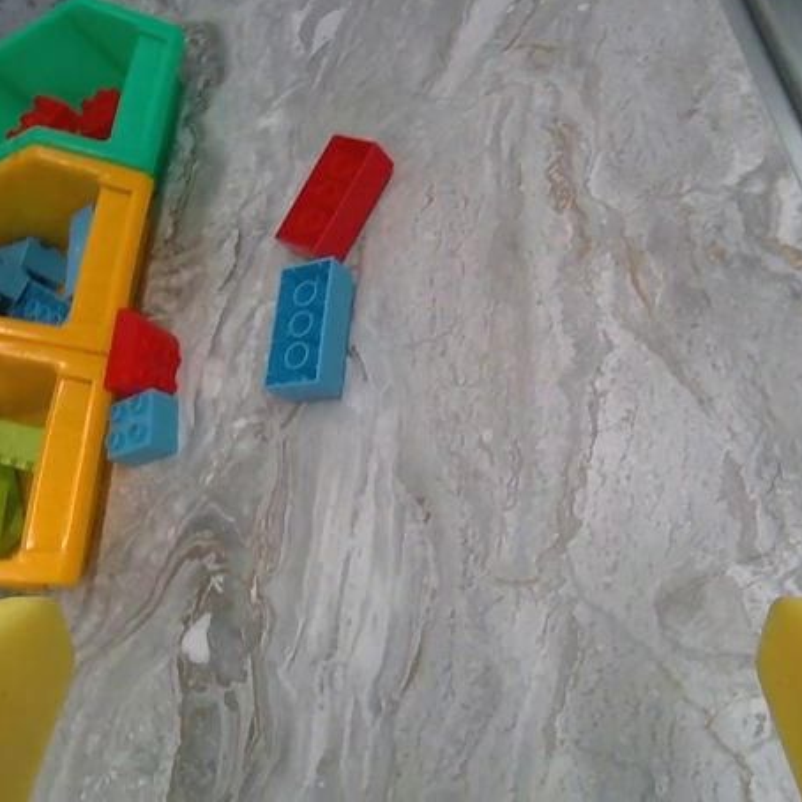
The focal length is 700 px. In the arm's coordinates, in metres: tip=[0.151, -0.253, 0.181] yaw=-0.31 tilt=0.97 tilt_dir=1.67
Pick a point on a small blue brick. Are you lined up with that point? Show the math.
Small blue brick: at (140, 421)
Spot straight below the gripper: (668, 664)
Gap right in the picture ≈ -0.241 m
Gap up in the picture ≈ 0.119 m
Picture right, in the arm's axes = (cos(yaw), sin(yaw)) = (cos(-0.31), sin(-0.31)) = (0.952, -0.305)
Picture up, in the arm's axes = (-sin(yaw), cos(yaw)) = (0.305, 0.952)
Move = gap right × picture right + gap up × picture up = -0.241 × (0.952, -0.305) + 0.119 × (0.305, 0.952) = (-0.193, 0.187) m
Goal = tip + move = (0.151, -0.253) + (-0.193, 0.187) = (-0.042, -0.066) m
Distance to move = √((-0.193)² + 0.187²) = 0.269 m
Lined up (within 0.02 m)? 0.269 ≥ 0.02, so no
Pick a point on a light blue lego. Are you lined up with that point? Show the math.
Light blue lego: at (82, 223)
Spot straight below the gripper: (668, 664)
Gap right in the picture ≈ -0.300 m
Gap up in the picture ≈ 0.252 m
Picture right, in the arm's axes = (cos(yaw), sin(yaw)) = (cos(-0.31), sin(-0.31)) = (0.952, -0.305)
Picture up, in the arm's axes = (-sin(yaw), cos(yaw)) = (0.305, 0.952)
Move = gap right × picture right + gap up × picture up = -0.300 × (0.952, -0.305) + 0.252 × (0.305, 0.952) = (-0.209, 0.331) m
Goal = tip + move = (0.151, -0.253) + (-0.209, 0.331) = (-0.058, 0.078) m
Distance to move = √((-0.209)² + 0.331²) = 0.391 m
Lined up (within 0.02 m)? 0.391 ≥ 0.02, so no
